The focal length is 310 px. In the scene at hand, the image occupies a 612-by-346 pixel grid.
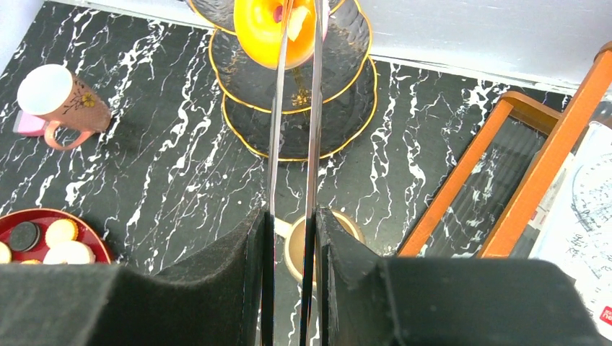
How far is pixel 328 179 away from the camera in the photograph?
0.470 meters

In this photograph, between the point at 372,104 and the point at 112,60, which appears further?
the point at 112,60

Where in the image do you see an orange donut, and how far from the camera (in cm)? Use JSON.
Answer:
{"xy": [260, 29], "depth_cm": 20.4}

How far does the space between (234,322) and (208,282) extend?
2.6 centimetres

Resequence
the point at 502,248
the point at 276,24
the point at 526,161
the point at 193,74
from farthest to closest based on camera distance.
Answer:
the point at 193,74
the point at 526,161
the point at 502,248
the point at 276,24

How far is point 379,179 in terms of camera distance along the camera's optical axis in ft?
1.515

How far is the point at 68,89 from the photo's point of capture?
439mm

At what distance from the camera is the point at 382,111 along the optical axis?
0.491 meters

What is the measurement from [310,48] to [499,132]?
37.1 cm

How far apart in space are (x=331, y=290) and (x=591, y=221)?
32.4cm

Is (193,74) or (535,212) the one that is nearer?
(535,212)

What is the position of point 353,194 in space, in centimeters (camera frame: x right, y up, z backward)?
(6.8, -2.6, -46.0)

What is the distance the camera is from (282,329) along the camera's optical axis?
42.0 centimetres

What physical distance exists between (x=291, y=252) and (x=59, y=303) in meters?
0.340

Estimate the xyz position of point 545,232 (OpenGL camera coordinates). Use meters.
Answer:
(0.212, -0.050, -0.274)

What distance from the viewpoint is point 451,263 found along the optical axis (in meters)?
0.034

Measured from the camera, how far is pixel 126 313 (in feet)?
0.119

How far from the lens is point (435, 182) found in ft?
1.484
